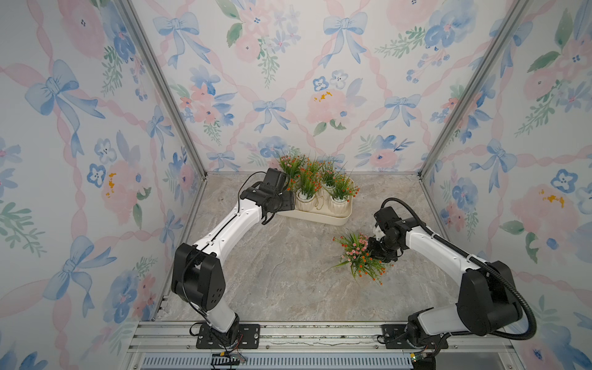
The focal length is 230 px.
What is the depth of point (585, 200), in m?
0.546
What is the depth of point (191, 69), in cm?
86.3
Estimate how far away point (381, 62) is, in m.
0.851
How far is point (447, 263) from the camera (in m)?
0.510
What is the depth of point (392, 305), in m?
0.824
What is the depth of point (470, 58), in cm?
83.4
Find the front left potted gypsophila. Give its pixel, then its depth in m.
(343, 186), 0.983 m
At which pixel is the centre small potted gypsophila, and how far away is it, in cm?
(328, 173), 103.9 cm
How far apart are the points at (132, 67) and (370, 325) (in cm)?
117.0
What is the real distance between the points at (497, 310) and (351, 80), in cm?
83.8
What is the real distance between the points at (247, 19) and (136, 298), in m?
0.995
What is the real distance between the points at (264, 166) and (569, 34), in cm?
112.2
